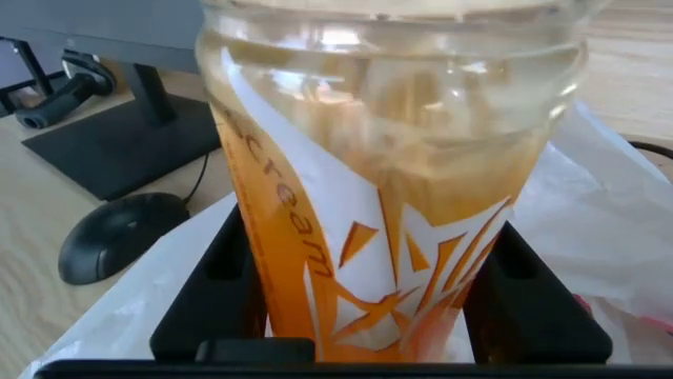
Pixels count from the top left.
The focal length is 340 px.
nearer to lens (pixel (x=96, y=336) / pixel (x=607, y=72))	pixel (x=96, y=336)
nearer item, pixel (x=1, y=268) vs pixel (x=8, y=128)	pixel (x=1, y=268)
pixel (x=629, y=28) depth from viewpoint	28.4 cm
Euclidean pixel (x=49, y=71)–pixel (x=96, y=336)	100.6 cm
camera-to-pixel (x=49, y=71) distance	82.6 cm
